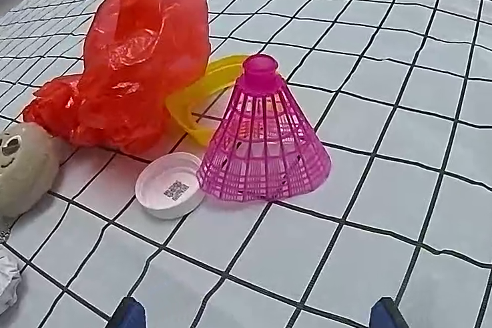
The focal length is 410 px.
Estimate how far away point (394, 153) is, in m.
0.213
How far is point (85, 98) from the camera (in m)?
0.191
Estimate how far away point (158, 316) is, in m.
0.182
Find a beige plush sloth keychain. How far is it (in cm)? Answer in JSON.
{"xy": [12, 174], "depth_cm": 21.7}
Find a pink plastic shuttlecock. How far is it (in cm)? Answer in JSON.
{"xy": [264, 143], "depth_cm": 18.7}
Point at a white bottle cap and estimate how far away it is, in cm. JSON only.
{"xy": [170, 185], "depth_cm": 23.1}
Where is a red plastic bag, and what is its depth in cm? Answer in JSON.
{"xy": [135, 70], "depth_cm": 18.1}
